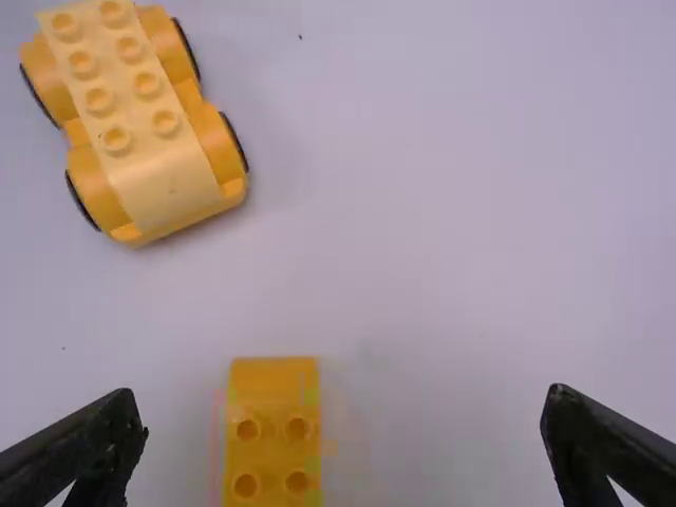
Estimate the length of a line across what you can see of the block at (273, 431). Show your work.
Real size ≈ 3.0 cm
Endpoints: (224, 431), (320, 431)
Apparent size = 320 - 224 = 96 px
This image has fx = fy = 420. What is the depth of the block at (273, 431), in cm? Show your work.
Depth = focal length · real size / apparent size = 420 · 3.0 / 96 = 13.1 cm
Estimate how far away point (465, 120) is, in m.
0.200
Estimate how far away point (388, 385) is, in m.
0.163
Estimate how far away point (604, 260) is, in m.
0.190
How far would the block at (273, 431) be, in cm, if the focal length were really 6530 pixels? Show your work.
Depth = focal length · real size / apparent size = 6530 · 3.0 / 96 = 204.1 cm
